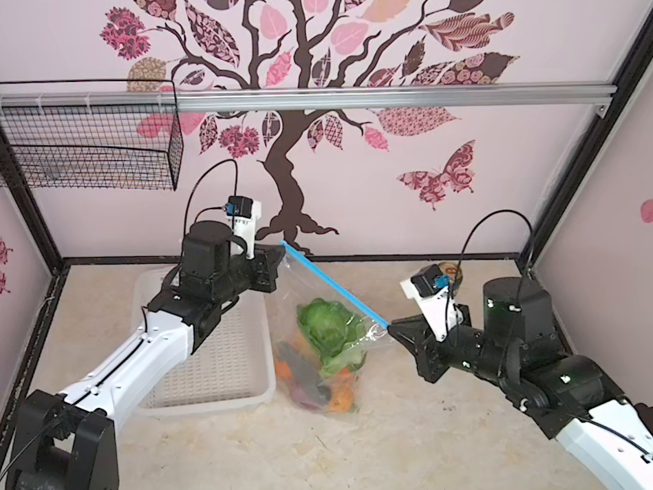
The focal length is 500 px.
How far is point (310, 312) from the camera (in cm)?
83.0
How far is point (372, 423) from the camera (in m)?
0.963
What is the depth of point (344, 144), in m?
1.060
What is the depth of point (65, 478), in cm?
47.3
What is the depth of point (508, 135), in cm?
104.8
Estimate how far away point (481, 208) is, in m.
1.188
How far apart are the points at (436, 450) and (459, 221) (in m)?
0.565
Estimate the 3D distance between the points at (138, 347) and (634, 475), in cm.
50.6
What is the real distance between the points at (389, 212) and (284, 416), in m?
0.555
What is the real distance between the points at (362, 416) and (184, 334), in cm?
48.9
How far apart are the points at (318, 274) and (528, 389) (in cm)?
36.8
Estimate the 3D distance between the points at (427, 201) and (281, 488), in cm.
72.9
